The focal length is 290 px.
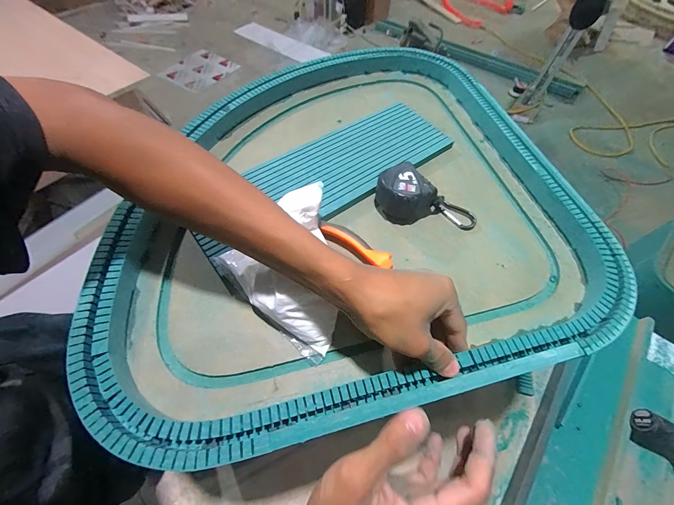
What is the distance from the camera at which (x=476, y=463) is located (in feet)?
0.684

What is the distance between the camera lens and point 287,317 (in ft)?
0.919

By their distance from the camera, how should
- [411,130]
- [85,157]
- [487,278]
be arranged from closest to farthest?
[85,157] → [487,278] → [411,130]

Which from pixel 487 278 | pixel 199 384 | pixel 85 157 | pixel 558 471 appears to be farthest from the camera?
pixel 558 471

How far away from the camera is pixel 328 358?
30.0 cm

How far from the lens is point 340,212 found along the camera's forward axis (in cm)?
39.0

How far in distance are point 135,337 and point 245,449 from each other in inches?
6.44

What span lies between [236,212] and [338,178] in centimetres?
21.9

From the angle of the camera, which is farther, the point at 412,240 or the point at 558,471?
the point at 558,471

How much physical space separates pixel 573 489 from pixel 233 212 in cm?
76.1

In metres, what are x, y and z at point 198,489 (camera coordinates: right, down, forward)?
(-0.246, 0.421, 0.520)

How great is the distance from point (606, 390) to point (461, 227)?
570 mm

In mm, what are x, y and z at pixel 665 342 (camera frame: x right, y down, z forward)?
(796, 219, 712)

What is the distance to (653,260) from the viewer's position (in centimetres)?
142.1

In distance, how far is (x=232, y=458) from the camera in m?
0.228

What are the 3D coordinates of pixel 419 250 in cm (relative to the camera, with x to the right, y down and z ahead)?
(10.2, -0.2, 36.5)

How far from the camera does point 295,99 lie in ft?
1.699

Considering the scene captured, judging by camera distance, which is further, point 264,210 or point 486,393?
point 486,393

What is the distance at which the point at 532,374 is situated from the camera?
0.657 meters

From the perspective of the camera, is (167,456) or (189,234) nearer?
(167,456)

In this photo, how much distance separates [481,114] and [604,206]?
2192 mm

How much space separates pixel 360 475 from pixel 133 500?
0.548m

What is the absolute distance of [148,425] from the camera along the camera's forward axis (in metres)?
0.235
